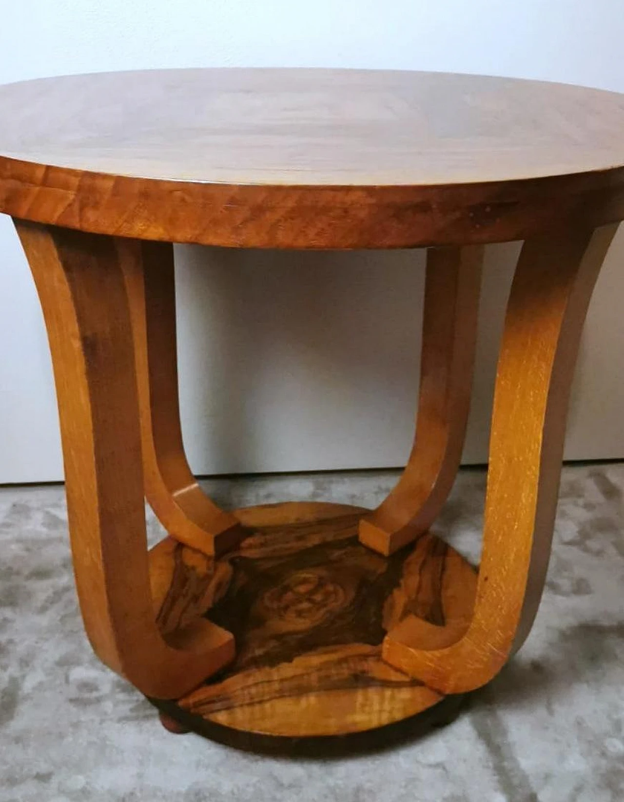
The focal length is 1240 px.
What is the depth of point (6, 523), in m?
1.476
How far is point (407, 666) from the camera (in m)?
1.176
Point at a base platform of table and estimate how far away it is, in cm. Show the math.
Pixel: (308, 630)
Edge pixels: (164, 632), (469, 612)
Span in pixels = √((469 - 164)² + (632 - 612)²) = 306 px
Physical span ≈ 31.0 cm
Depth = focal length × physical span / span in pixels = 1240 × 31.0 / 306 = 125.6 cm
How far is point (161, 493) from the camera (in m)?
1.370
